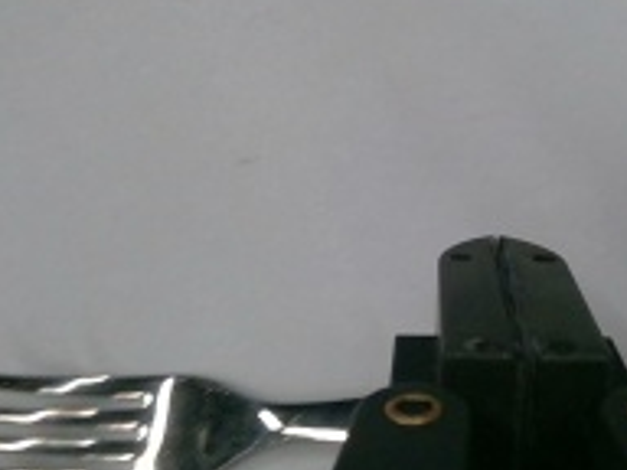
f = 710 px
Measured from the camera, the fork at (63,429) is 152 millimetres away.
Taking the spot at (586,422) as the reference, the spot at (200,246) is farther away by 96 millimetres.
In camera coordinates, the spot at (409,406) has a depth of 69 millimetres.
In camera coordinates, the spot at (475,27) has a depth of 177 millimetres.
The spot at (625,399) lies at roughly 66 millimetres from the camera.
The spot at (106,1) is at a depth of 212 millimetres.
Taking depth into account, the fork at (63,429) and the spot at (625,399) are 120 millimetres apart.
